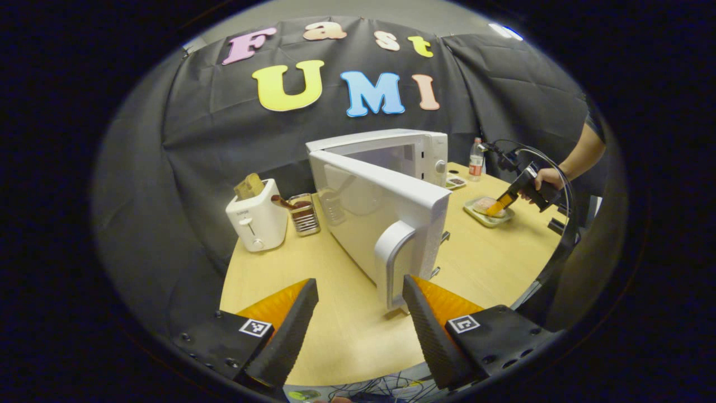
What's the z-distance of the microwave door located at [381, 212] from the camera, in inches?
8.5in
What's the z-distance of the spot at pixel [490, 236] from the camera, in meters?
0.405m
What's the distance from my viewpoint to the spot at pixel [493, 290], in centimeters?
25.5cm
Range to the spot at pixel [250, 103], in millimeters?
549mm
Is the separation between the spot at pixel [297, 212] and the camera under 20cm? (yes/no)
No
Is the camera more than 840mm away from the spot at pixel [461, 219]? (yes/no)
No
